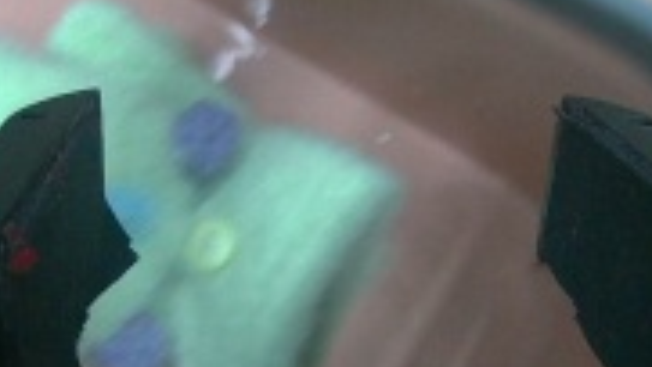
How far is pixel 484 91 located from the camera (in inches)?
6.60

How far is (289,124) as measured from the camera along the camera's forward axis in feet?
0.680

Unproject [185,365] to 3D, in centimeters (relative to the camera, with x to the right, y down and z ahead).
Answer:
(-2.9, 3.7, 16.0)

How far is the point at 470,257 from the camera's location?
198 mm

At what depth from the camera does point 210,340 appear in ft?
0.515

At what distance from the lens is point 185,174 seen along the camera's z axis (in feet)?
0.533

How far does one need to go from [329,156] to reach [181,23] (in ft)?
0.247

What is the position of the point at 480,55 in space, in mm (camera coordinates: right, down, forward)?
(30, -25, 155)

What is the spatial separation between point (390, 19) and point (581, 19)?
0.047 meters

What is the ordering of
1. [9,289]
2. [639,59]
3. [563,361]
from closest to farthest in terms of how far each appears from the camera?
[9,289], [639,59], [563,361]

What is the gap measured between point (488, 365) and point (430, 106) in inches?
2.47

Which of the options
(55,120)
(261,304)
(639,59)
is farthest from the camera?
(261,304)

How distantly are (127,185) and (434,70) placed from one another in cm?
7.1

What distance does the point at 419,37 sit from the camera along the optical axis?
0.164 meters

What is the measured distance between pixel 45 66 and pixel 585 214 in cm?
11.5

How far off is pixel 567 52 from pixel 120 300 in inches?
3.85

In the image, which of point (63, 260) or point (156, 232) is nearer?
point (63, 260)

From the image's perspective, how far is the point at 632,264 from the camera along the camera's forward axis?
0.281 ft

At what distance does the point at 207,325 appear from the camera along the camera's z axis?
15.7 cm

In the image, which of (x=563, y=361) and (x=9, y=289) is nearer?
(x=9, y=289)

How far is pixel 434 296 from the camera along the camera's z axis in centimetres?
19.6

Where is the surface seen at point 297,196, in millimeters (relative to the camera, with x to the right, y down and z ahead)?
(-6, 2, 161)

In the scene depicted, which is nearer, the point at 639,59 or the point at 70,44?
the point at 639,59
